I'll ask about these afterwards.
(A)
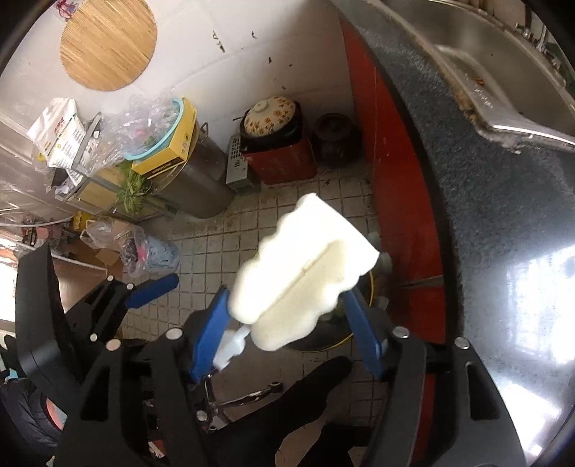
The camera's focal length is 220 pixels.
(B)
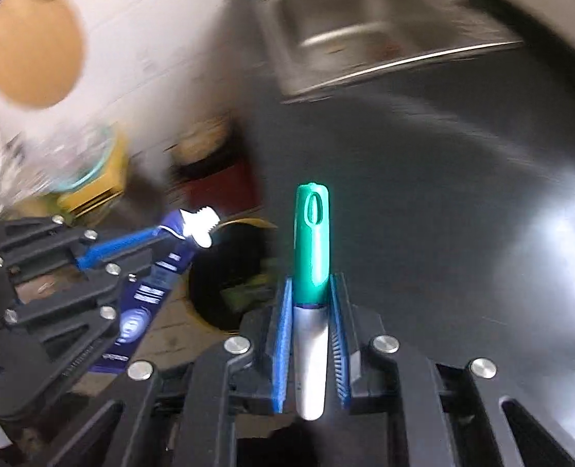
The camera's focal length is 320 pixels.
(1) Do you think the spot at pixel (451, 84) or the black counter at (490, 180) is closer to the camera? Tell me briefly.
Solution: Closer: the black counter at (490, 180)
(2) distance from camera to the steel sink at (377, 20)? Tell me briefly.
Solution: Close to 0.679 m.
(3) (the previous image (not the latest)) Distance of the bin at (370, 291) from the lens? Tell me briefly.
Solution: Somewhere near 0.369 m.
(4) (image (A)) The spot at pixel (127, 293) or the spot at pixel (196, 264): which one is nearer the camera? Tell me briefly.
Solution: Closer: the spot at pixel (127, 293)
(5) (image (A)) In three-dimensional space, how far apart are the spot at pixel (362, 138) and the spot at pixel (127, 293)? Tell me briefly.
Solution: It comes to 0.956 m.
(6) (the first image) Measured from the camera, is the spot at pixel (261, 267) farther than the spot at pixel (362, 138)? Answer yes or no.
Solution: no
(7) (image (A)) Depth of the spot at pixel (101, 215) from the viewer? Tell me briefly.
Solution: Looks like 1.011 m.
